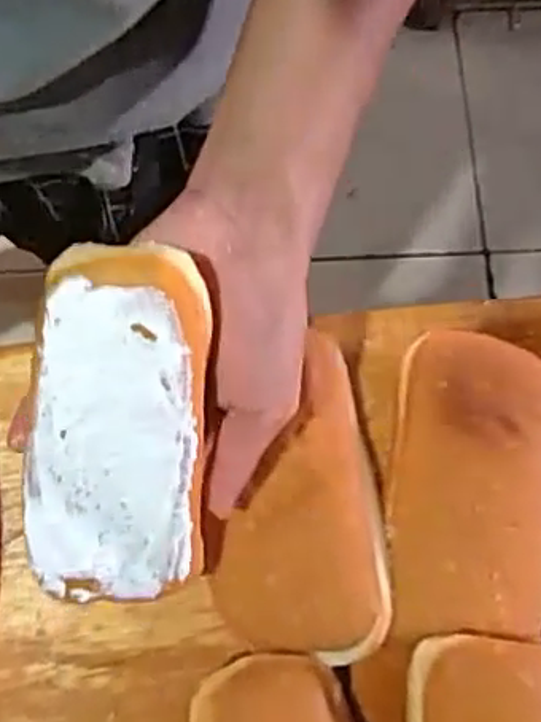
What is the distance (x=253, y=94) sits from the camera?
1.192 feet

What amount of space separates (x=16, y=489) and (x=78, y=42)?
0.220 m

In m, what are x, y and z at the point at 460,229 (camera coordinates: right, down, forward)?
(0.284, -0.202, 1.453)

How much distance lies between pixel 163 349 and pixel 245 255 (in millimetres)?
52

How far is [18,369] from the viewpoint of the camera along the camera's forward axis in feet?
1.499

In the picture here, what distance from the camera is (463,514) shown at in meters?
0.435

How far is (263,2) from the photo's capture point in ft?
1.190

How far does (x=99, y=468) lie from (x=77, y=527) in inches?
1.22

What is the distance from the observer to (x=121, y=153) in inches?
17.62

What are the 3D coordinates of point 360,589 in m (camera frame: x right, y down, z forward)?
(0.038, 0.100, 0.428)

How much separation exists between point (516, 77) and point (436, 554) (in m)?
1.206

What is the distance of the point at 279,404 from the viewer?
0.371 meters

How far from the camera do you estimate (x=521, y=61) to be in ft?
4.827

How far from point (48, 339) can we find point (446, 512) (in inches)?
7.85

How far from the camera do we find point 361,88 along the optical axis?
1.220 ft

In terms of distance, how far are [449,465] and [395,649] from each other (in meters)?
0.087

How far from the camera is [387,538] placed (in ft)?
1.464

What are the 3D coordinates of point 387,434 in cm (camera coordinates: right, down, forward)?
(5.6, 3.5, 47.2)
